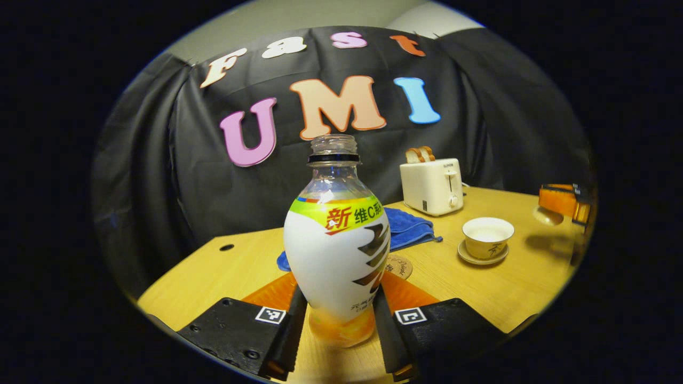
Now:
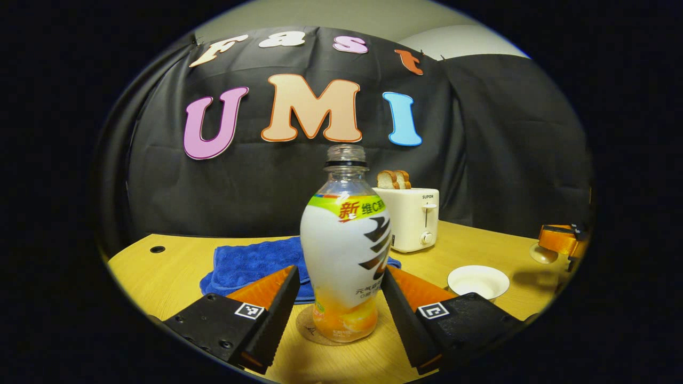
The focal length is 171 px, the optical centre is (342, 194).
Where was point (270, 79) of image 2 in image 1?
[291, 87]
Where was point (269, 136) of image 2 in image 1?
[307, 136]
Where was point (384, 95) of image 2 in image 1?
[395, 81]
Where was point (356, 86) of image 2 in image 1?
[369, 79]
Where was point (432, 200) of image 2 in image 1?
[453, 168]
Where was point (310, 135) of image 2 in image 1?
[342, 129]
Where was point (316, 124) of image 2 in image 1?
[344, 118]
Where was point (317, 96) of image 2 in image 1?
[337, 94]
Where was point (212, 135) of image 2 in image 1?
[255, 144]
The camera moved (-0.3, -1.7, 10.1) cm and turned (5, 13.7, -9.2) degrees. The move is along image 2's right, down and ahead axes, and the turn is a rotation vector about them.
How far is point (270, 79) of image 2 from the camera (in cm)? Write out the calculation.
Same point in image 1: (291, 87)
Lens distortion: too large to triangulate
Estimated depth ~ 49.7 cm
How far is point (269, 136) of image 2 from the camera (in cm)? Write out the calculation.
Same point in image 1: (307, 136)
Lens distortion: too large to triangulate
Estimated depth ~ 54.1 cm
